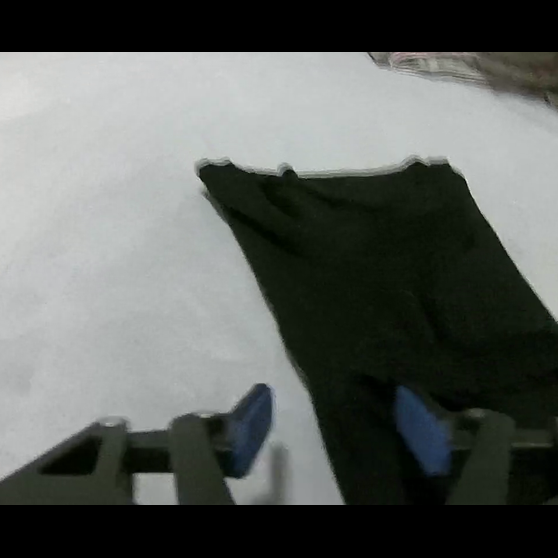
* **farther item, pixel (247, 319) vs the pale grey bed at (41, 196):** The pale grey bed at (41, 196).
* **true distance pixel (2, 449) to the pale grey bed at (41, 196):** 0.240m.
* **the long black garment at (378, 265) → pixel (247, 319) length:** 0.088m.
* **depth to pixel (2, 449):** 0.168m.
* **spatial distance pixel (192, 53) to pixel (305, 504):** 0.829m.
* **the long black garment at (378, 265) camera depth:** 0.266m.
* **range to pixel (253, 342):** 0.232m.
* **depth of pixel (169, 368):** 0.215m.
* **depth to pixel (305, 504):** 0.164m.
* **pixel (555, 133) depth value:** 0.577m.
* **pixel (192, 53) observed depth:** 0.766m.
